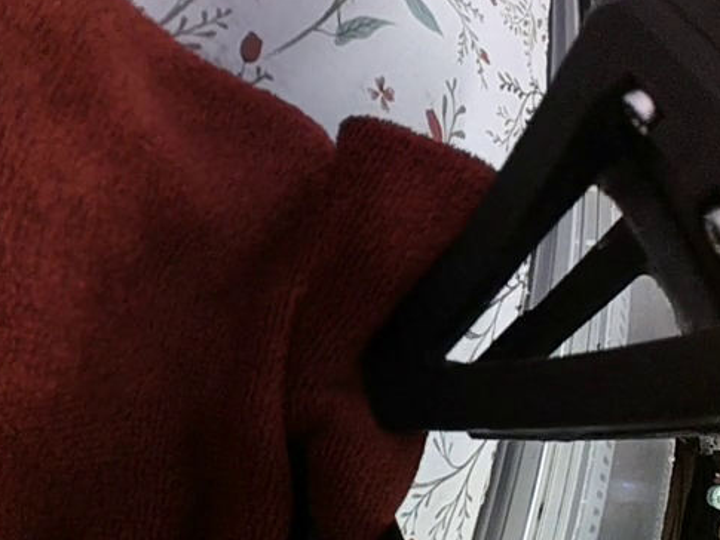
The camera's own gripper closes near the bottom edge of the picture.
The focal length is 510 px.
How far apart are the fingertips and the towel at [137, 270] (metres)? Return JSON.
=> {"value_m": 0.065}
